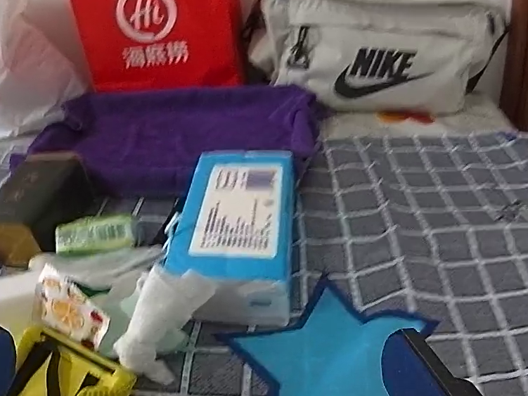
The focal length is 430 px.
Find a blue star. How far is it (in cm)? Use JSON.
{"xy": [321, 366], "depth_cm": 28.3}
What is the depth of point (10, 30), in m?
0.533
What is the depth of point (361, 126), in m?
0.539
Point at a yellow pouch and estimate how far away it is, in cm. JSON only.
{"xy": [71, 394], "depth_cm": 27.6}
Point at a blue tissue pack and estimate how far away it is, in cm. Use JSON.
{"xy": [231, 232], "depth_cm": 32.8}
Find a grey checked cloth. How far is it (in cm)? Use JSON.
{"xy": [469, 232], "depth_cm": 35.5}
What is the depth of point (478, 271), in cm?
32.1
